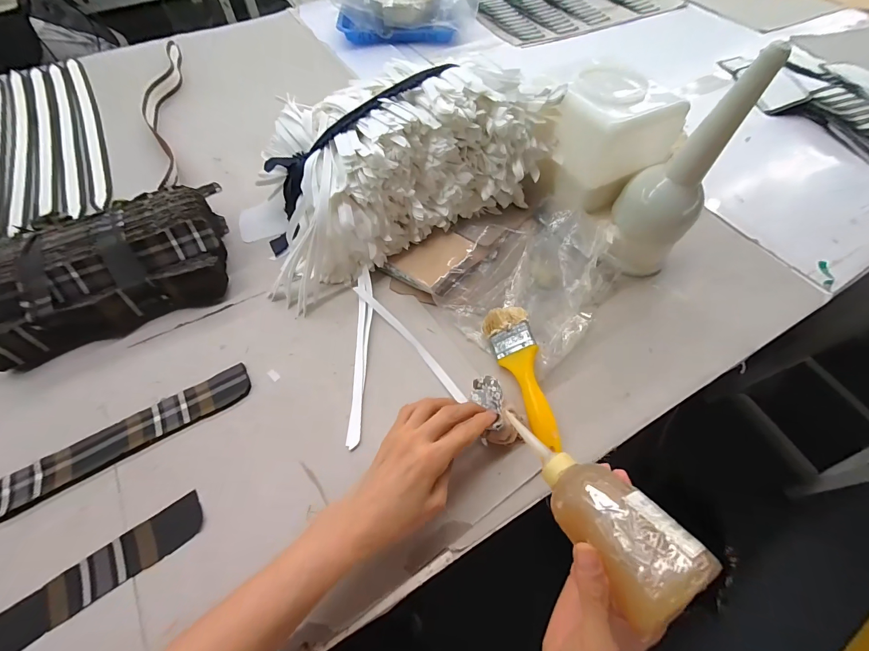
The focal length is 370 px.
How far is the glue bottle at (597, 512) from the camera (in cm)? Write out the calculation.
Edge pixels: (502, 409), (697, 594)
Actual size: about 20.8 cm
Size in the image = sqrt((697 - 502)^2 + (594 - 409)^2) = 269 px
Depth = focal length * actual size / size in the image = 370 * 20.8 / 269 = 28.6 cm
